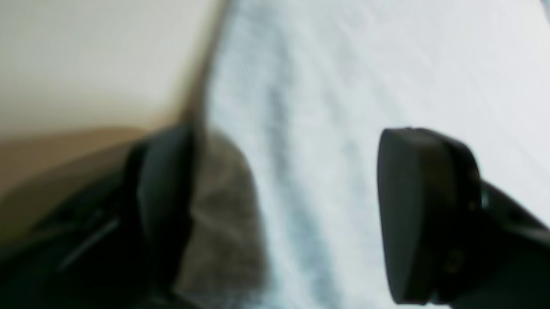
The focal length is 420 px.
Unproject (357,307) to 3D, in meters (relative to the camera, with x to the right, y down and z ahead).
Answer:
(0.033, 0.060, 0.159)

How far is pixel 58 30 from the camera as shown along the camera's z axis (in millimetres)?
110

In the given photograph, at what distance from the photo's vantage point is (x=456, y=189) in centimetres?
7.9

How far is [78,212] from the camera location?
7.8 centimetres

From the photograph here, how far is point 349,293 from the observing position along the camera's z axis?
0.157 m

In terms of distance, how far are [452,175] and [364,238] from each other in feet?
0.308

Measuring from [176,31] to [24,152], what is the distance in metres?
0.057

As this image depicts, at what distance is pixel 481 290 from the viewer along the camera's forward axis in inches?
3.08

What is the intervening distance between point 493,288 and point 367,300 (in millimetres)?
94

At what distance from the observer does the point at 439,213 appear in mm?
79

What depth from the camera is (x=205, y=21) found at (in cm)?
13.9

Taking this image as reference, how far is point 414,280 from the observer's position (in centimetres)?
8.5

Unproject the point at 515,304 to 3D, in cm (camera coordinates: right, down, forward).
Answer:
(4.3, 2.7, 7.0)

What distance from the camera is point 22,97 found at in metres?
0.102

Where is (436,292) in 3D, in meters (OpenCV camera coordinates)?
(0.035, 0.029, 0.086)
